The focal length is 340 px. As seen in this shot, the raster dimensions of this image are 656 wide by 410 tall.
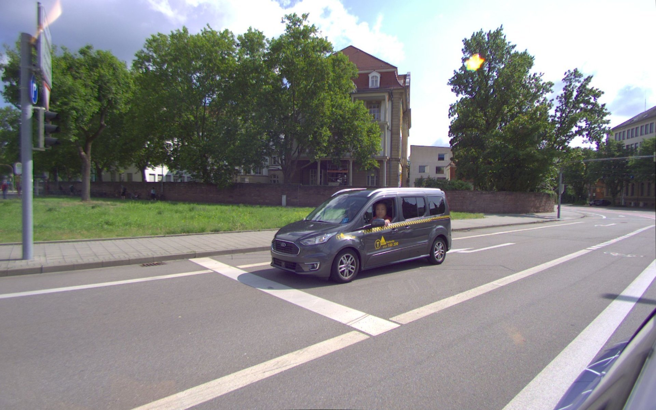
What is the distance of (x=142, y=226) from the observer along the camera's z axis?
12131mm

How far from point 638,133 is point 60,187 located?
395 ft

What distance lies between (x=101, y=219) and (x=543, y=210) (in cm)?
4342

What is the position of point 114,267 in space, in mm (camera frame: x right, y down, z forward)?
(-4446, 1362, 7233)

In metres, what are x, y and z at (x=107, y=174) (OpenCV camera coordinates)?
(-43.01, -5.01, 67.36)

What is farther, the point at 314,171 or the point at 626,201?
the point at 626,201

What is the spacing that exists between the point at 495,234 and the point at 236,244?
11599 millimetres

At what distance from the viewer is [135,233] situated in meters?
10.7

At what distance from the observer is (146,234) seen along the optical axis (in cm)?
1074

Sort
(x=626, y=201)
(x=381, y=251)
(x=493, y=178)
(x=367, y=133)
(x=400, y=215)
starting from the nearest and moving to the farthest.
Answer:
1. (x=381, y=251)
2. (x=400, y=215)
3. (x=367, y=133)
4. (x=493, y=178)
5. (x=626, y=201)

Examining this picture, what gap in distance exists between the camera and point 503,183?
118ft

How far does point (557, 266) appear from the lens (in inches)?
311

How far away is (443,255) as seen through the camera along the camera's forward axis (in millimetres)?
8277

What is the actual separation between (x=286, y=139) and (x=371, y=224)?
32779 millimetres

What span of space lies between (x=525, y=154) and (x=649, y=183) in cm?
6703

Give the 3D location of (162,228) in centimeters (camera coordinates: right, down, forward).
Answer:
(-560, 92, 1175)

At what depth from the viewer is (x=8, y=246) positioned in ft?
27.6

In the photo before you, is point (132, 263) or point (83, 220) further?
point (83, 220)

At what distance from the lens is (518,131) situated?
36.7 metres

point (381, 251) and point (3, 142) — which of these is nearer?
point (381, 251)

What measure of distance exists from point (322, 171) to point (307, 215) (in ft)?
128

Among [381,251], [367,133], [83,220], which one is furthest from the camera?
[367,133]

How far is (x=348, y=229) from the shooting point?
6381 millimetres
